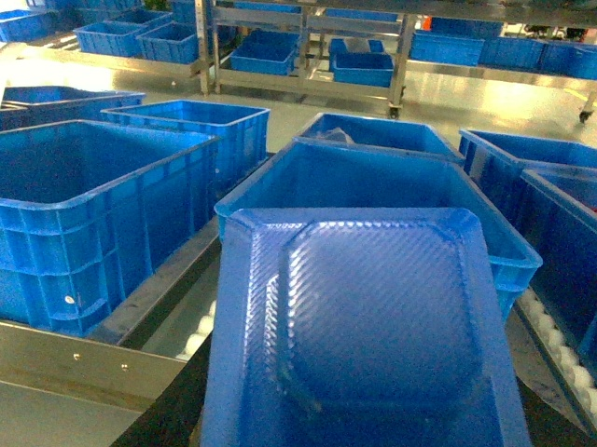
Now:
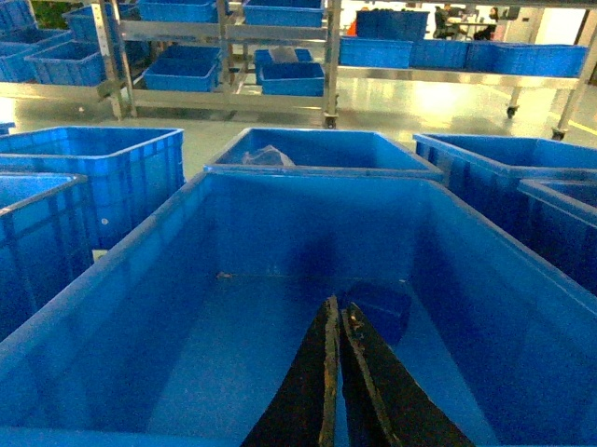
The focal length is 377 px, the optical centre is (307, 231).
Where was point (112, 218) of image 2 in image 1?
[221, 169]
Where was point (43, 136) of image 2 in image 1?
[168, 106]
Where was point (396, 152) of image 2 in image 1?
[437, 142]
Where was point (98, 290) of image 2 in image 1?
[252, 189]
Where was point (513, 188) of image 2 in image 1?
[518, 176]
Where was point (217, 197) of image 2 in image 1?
[300, 160]
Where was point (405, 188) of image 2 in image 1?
[433, 166]
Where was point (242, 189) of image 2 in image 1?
[318, 156]
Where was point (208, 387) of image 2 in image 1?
hidden
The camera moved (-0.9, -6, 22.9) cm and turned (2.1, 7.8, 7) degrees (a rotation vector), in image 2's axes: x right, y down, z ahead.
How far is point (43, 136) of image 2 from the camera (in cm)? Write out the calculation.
Match in image 1: (168, 106)
Lens distortion: small
Corrected for the turn = (168, 106) rotated by (-2.1, -7.8, -7) degrees = (94, 136)
Shift in x = 94 - 43 = 51 px
Pixels from centre = 94 - 307 = -213 px
Depth = (focal length · move right - pixels from centre · move ahead) / shift = (377 · (-0.9) - (-213) · 22.9) / 51 = (-339.3 - (-4877.7)) / 51 = 4538.4 / 51 = 89.0 cm
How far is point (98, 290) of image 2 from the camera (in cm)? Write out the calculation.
Match in image 1: (252, 189)
Lens distortion: small
Corrected for the turn = (252, 189) rotated by (-2.1, -7.8, -7) degrees = (195, 212)
Shift in x = 195 - 98 = 97 px
Pixels from centre = 195 - 307 = -112 px
Depth = (focal length · move right - pixels from centre · move ahead) / shift = (377 · (-0.9) - (-112) · 22.9) / 97 = (-339.3 - (-2564.8)) / 97 = 2225.5 / 97 = 22.9 cm
